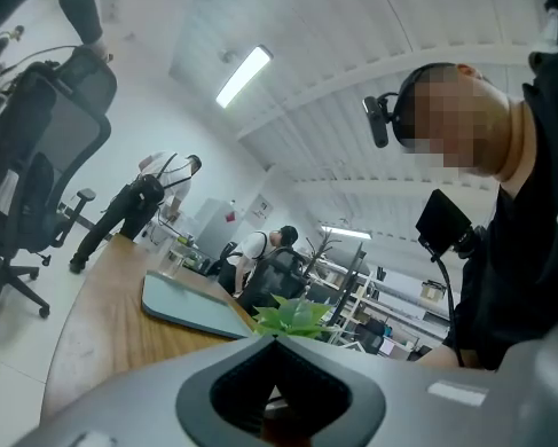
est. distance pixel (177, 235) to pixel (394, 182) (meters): 2.83
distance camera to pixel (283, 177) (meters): 3.70
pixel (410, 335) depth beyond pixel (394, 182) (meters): 0.65
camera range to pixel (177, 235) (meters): 1.73
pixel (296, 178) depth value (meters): 3.64
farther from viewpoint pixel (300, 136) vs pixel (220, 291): pixel (300, 136)
